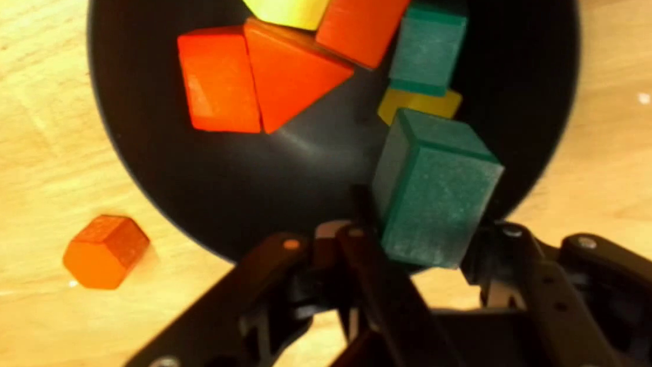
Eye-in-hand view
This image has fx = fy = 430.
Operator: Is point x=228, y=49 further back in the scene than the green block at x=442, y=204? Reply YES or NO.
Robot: YES
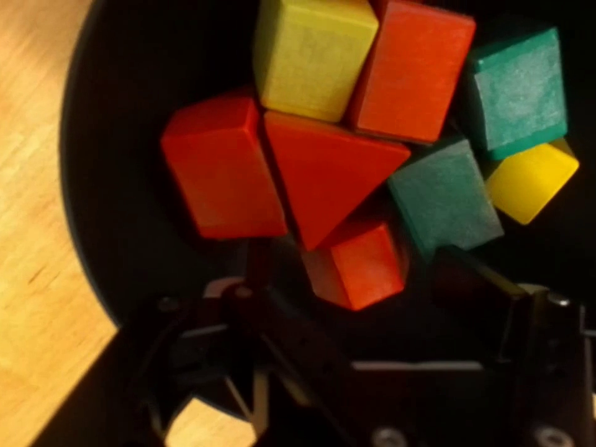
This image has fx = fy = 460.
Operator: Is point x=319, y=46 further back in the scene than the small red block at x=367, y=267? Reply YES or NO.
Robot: NO
